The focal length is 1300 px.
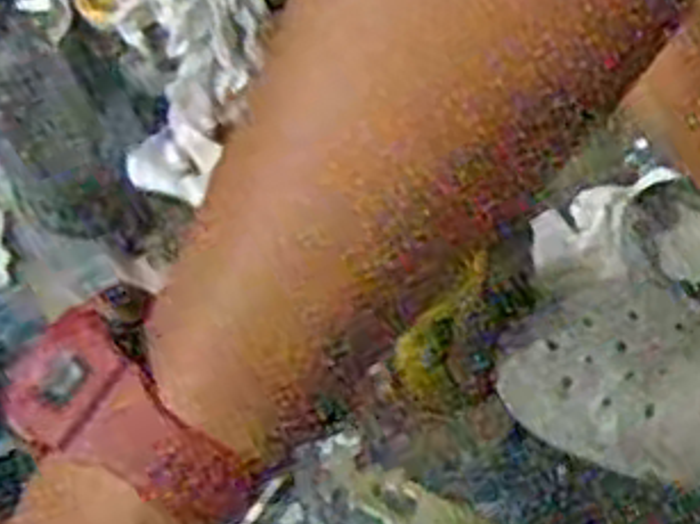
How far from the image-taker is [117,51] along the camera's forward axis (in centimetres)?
91.7

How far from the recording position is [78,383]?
0.345 metres

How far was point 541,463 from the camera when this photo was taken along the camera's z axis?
0.769m

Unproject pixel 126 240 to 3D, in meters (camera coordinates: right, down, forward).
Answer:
(-0.144, -0.013, 0.891)

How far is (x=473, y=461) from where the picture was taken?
0.778 metres

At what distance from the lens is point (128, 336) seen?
35.3 cm

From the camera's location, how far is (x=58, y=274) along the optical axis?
888mm

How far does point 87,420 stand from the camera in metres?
0.340

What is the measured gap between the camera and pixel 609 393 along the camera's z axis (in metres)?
0.739

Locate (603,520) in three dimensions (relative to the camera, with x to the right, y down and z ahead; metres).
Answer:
(0.149, 0.153, 0.751)

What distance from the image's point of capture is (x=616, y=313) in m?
0.772
